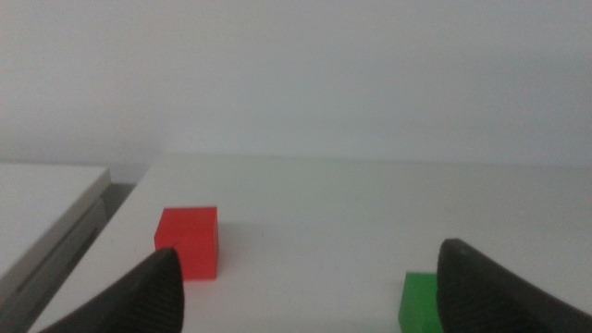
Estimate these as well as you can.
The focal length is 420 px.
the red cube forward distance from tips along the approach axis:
0.222 meters
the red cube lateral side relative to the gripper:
left
